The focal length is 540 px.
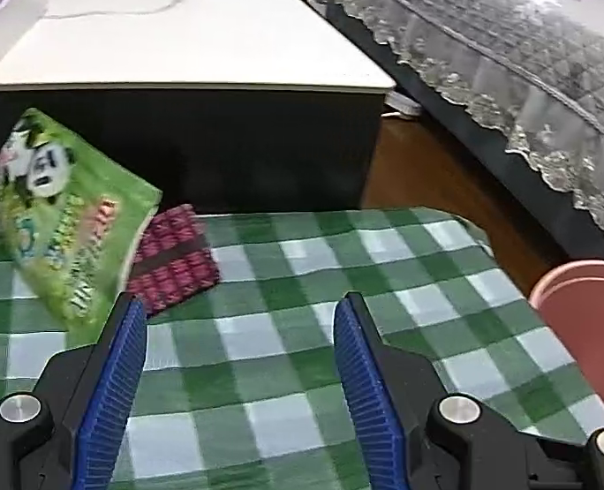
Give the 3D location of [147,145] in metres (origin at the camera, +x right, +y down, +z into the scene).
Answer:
(-0.095, -0.061, 0.321)

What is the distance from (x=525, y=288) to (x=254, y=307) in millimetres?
686

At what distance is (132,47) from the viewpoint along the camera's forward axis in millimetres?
338

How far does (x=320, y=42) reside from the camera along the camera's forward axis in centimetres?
40.5

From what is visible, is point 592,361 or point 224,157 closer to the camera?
point 224,157

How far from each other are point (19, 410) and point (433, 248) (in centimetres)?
34.0

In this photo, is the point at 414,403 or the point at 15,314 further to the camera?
the point at 15,314

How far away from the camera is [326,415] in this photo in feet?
0.859

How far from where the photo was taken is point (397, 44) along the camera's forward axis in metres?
1.303

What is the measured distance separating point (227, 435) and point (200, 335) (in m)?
0.064

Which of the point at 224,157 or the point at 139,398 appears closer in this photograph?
the point at 139,398

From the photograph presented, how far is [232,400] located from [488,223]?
2.761 ft

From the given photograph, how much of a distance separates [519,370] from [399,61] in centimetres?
113.6

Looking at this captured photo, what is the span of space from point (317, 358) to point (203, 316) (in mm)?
68

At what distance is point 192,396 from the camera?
257 mm

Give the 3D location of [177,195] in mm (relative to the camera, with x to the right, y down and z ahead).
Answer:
(-82, -32, 351)

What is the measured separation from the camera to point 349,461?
0.243 m

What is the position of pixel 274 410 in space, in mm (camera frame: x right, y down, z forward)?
(-12, 82, 260)

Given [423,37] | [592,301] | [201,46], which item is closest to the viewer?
[201,46]

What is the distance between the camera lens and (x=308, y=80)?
13.06 inches

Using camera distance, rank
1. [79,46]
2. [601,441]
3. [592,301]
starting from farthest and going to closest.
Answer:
[592,301], [79,46], [601,441]

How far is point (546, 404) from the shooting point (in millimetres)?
282

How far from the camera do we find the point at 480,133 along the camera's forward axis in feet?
3.435
